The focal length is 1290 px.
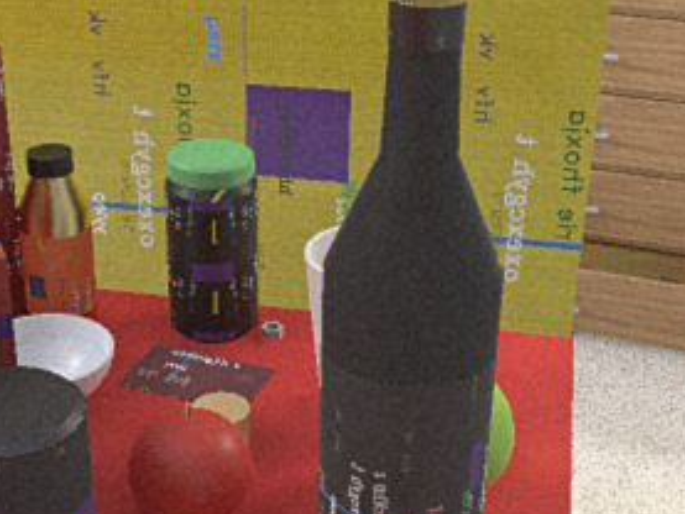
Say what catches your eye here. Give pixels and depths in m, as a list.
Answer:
- jar (211,240): 0.808 m
- bottle (55,235): 0.815 m

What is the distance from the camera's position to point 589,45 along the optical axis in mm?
1049

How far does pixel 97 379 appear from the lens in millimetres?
759

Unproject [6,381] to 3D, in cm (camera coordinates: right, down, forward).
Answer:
(-15.8, 5.9, 59.6)

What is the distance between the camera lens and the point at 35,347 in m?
0.809

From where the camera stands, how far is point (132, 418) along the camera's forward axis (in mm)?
766

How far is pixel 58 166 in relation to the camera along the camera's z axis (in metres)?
0.805

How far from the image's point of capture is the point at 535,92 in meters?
1.073

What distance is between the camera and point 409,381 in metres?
0.526

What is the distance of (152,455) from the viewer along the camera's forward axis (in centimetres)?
64.7
